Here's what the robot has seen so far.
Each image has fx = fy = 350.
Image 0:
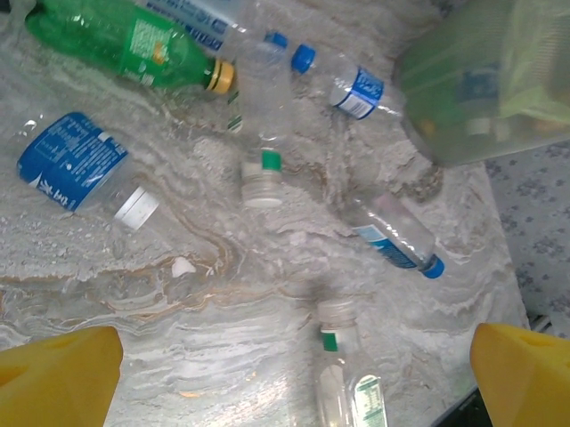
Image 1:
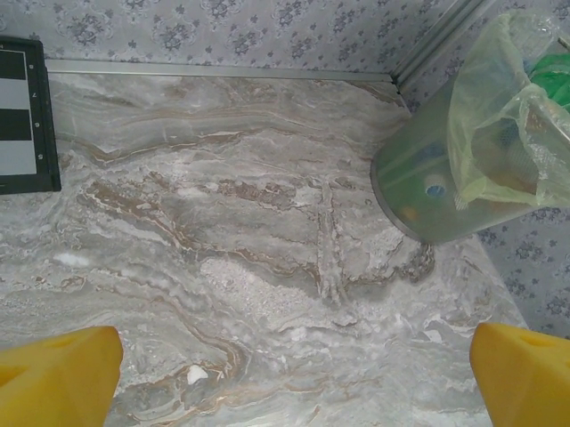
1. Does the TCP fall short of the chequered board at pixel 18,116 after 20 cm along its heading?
yes
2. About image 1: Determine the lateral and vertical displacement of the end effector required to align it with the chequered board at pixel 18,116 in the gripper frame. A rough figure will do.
29 cm left / 1 cm up
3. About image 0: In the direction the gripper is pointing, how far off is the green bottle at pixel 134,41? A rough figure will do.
24 cm
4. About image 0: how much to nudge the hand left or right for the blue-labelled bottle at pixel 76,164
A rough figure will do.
15 cm left
